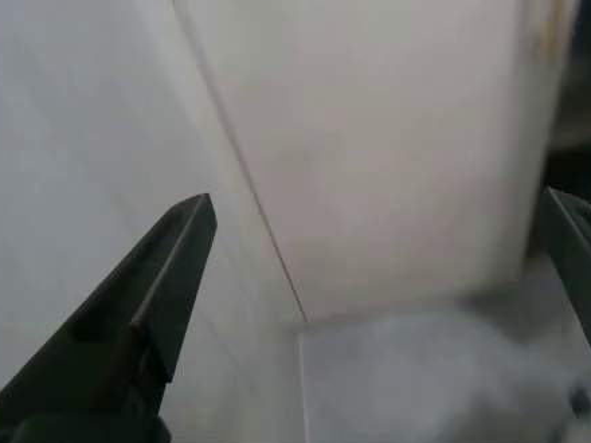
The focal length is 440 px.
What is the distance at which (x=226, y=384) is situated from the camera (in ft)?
1.37

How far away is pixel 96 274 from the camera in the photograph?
0.25 meters

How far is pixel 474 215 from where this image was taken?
0.62 meters

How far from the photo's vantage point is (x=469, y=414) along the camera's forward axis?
2.390ft

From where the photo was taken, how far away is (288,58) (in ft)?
1.44

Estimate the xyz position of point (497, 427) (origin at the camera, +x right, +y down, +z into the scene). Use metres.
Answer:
(0.343, 0.352, 0.706)

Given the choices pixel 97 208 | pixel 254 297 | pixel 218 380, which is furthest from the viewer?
pixel 254 297

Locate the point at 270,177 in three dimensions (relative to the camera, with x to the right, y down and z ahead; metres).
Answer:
(-0.029, -0.053, 0.536)

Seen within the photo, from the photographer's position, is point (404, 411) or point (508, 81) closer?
point (508, 81)

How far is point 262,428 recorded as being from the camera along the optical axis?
514 mm

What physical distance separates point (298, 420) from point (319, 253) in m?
0.28

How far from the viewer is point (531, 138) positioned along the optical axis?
53.2 centimetres

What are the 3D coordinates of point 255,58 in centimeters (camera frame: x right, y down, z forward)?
(-3.8, -16.0, 43.5)

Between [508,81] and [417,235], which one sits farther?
[417,235]

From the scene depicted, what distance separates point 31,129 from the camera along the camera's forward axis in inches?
8.52

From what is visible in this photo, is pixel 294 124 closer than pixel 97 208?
No

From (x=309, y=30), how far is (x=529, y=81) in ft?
0.85

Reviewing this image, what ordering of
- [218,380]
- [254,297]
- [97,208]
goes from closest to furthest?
[97,208] < [218,380] < [254,297]

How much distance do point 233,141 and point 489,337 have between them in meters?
0.63

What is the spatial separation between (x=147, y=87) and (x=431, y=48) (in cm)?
27.9

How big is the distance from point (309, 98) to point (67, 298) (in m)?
0.32

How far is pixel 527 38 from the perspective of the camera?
0.44 m

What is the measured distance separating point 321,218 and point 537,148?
0.987 ft
